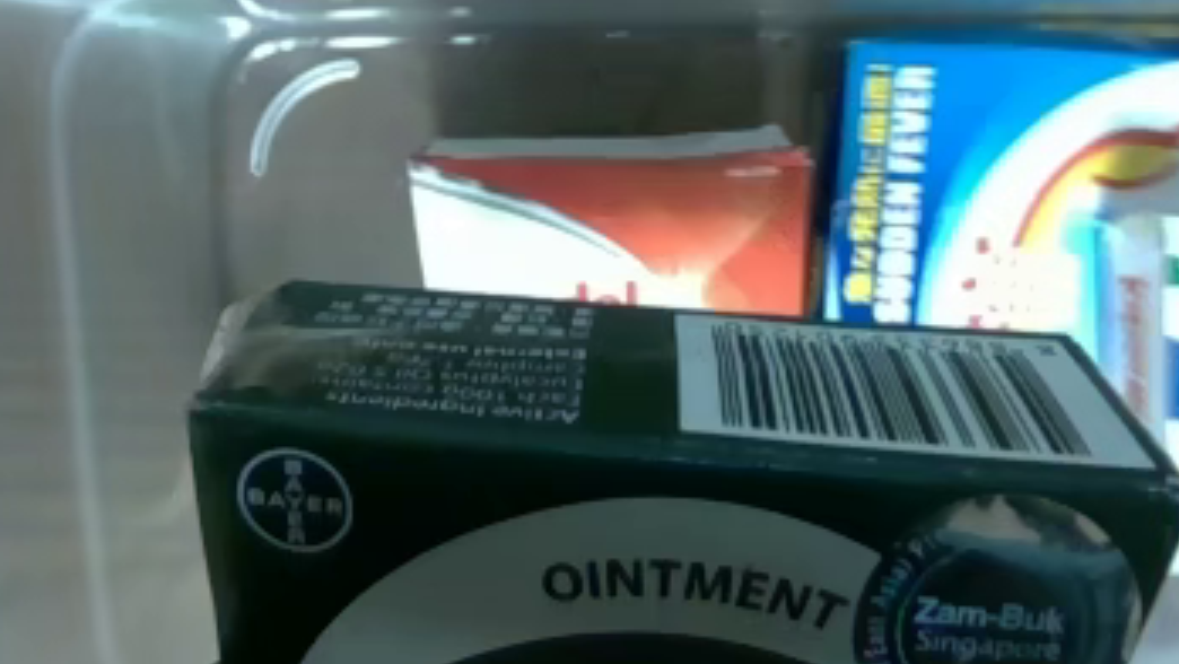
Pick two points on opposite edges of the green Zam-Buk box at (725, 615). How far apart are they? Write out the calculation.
True size: about 5.9 cm
Endpoints: (217, 603), (1138, 625)
Apparent size = sqrt((1138 - 217)^2 + (625 - 603)^2) = 921 px
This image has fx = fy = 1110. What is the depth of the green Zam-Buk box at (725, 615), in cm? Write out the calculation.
Depth = focal length * true size / apparent size = 1110 * 5.9 / 921 = 7.1 cm
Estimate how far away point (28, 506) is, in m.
0.237
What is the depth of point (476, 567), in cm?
6.9
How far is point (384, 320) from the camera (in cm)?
7.9
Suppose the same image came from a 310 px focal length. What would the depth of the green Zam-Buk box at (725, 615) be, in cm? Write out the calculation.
Depth = focal length * true size / apparent size = 310 * 5.9 / 921 = 2.0 cm
